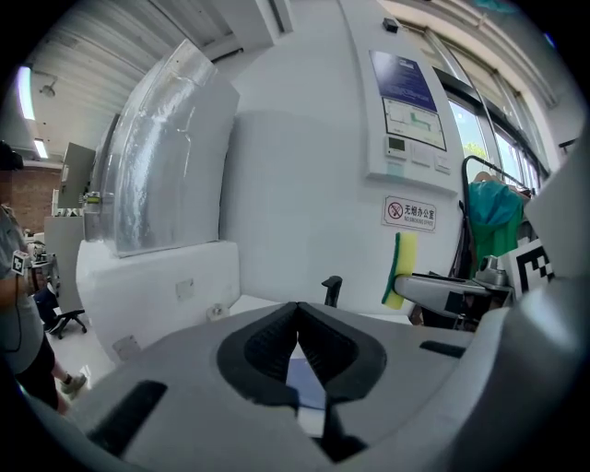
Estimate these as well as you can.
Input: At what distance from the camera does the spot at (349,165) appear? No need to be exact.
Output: Roughly 19 in.
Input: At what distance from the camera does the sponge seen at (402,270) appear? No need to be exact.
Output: Roughly 5 in.
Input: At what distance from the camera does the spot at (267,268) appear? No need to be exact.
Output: Roughly 22 in.
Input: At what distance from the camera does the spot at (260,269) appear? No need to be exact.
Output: Roughly 23 in.
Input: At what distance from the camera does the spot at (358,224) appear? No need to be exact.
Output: Roughly 20 in.
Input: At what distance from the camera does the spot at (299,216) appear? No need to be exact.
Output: Roughly 21 in.
